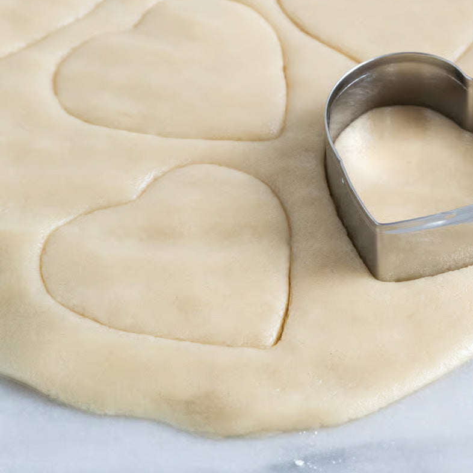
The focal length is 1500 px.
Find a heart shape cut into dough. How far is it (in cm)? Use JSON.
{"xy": [179, 260], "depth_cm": 41.9}
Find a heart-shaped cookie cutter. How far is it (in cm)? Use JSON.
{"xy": [470, 115], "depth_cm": 45.2}
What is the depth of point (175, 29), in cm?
48.9
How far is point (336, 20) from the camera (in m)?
0.493
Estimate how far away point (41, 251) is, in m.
0.421
